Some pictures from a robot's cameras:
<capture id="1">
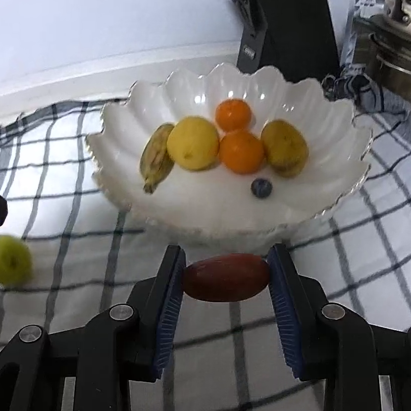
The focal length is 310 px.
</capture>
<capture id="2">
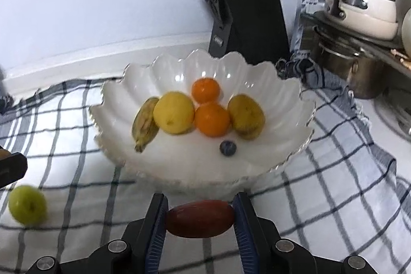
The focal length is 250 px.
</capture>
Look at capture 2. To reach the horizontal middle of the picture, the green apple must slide right.
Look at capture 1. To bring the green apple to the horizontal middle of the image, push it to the right.
